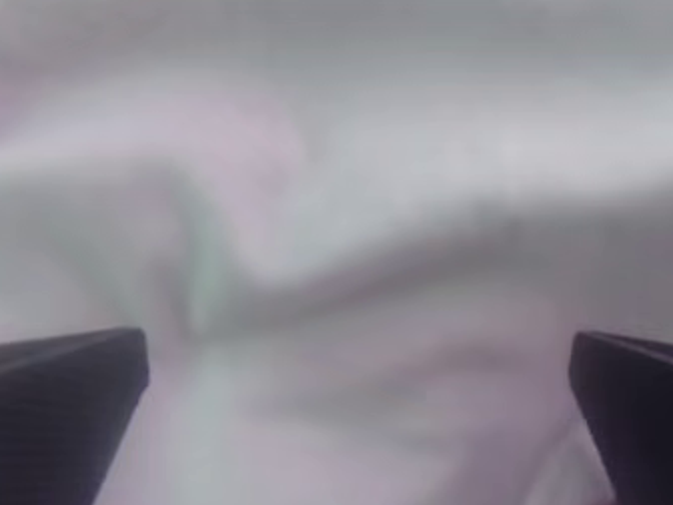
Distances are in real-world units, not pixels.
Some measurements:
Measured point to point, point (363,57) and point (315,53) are 8 mm apart.
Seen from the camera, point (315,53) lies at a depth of 109 mm.
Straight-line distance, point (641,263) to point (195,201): 73 mm.
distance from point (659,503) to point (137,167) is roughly 94 mm
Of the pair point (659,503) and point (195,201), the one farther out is point (195,201).
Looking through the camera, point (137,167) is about 110 mm away.
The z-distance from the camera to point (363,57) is 108 mm.
